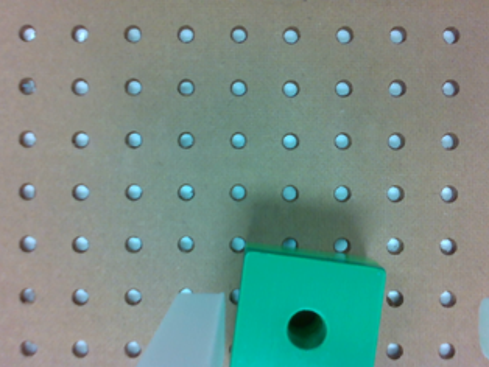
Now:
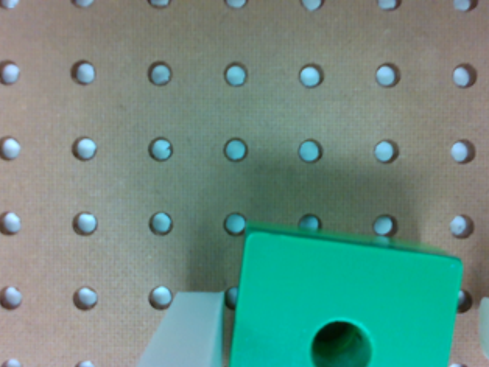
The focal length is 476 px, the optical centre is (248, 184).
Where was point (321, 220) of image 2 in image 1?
[298, 241]
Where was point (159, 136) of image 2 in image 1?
[185, 183]
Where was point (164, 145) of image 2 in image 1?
[188, 189]
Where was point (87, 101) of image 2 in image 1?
[136, 160]
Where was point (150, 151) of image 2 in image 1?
[178, 193]
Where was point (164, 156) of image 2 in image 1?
[188, 197]
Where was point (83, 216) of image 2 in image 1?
[132, 239]
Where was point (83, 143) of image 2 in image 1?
[132, 188]
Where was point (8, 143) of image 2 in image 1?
[80, 188]
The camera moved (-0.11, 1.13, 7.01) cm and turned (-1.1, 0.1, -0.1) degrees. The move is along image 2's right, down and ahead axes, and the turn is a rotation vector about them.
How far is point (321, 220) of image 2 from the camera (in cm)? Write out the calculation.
Match in image 1: (298, 241)
Lens distortion: small
Corrected for the turn = (298, 241) rotated by (1.1, -0.1, 0.1) degrees = (297, 232)
Parallax in x = 297 − 321 = -24 px
Pixels from centre = 297 − 248 = 49 px
Depth = (focal length × move right − pixels from centre × move ahead) ÷ parallax = (476 × (-0.11) − 49 × 7.01) ÷ (-24) = (-52.36 − 343.49) ÷ (-24) = -395.85 ÷ (-24) = 16.5 cm
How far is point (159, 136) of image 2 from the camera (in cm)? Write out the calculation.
Match in image 1: (185, 183)
Lens distortion: small
Corrected for the turn = (185, 183) rotated by (1.1, -0.1, 0.1) degrees = (184, 174)
Parallax in y = 174 − 136 = 38 px
Pixels from centre = 174 − 184 = -10 px
Depth = (focal length × move down − pixels from centre × move ahead) ÷ parallax = (476 × 1.13 − (-10) × 7.01) ÷ 38 = (537.88 − (-70.1)) ÷ 38 = 607.98 ÷ 38 = 16.0 cm
